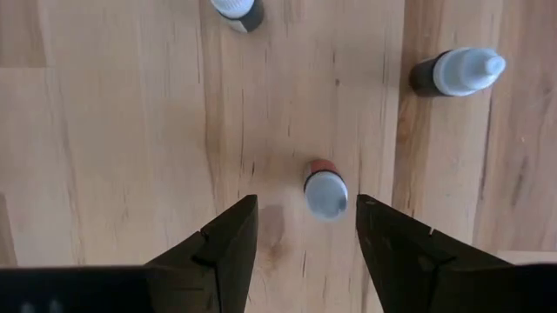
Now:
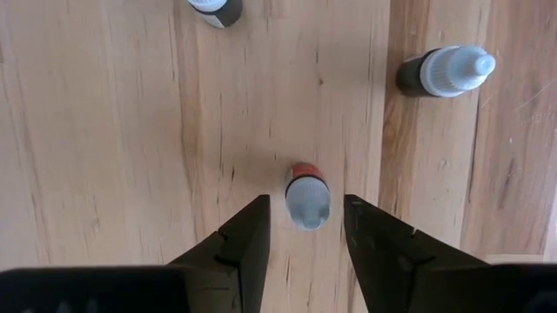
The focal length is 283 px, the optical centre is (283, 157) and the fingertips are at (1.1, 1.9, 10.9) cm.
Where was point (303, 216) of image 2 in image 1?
[321, 208]
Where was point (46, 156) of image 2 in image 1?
[82, 152]
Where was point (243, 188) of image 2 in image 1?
[262, 182]
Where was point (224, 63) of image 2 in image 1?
[247, 65]
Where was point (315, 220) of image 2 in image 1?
[332, 212]
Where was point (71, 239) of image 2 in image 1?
[102, 230]
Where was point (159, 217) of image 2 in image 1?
[184, 210]
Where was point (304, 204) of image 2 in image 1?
[322, 197]
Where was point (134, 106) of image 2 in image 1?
[162, 105]
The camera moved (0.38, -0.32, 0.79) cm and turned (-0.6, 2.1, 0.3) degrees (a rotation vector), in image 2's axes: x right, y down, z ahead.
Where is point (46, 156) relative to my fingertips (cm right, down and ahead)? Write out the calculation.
Match in image 1: (82, 152)
Lens distortion: small
With the camera's turn undone = (82, 152) rotated by (0.6, -2.1, -0.3) degrees = (66, 150)
Parallax in x = 66 - 46 = 20 px
Pixels from centre = 66 - 283 = -217 px
Depth = (focal length × move right - pixels from centre × move ahead) / parallax = (283 × 0.38 - (-217) × 0.79) / 20 = (107.54 - (-171.43)) / 20 = 278.97 / 20 = 13.9 cm
Right of the camera ≈ -11.8 cm
Down from the camera ≈ 0.0 cm
Offset = (right, down, depth) - fingertips = (-11.8, 0.0, 13.9) - (1.1, 1.9, 10.9) = (-12.9, -1.9, 3.0) cm
Between the fingers? no
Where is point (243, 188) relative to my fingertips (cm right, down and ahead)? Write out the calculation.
Match in image 1: (262, 182)
Lens distortion: small
With the camera's turn undone = (262, 182) rotated by (0.6, -2.1, -0.3) degrees = (252, 179)
Parallax in x = 252 - 243 = 9 px, too small to triangulate
Depth ≈ 14.3 cm
Right of the camera = (x - centre x) × depth / focal length = (243 - 283) × 14.3 / 283 = -2.0 cm
Down from the camera = (y - centre y) × depth / focal length = (188 - 157) × 14.3 / 283 = 1.6 cm
Offset = (right, down, depth) - fingertips = (-2.0, 1.6, 14.3) - (1.1, 1.9, 10.9) = (-3.1, -0.3, 3.4) cm
Between the fingers? no
